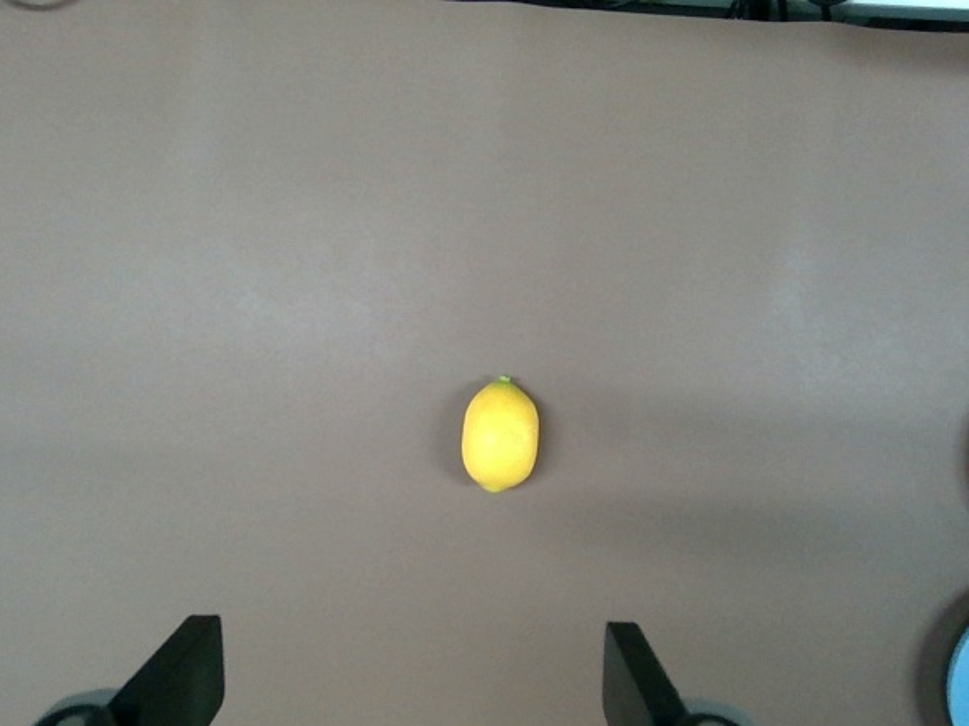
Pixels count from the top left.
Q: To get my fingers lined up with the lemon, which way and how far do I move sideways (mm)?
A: 45 mm right.
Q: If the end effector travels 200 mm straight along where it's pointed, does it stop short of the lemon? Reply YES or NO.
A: YES.
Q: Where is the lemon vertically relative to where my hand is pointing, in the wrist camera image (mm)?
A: 16 mm up.
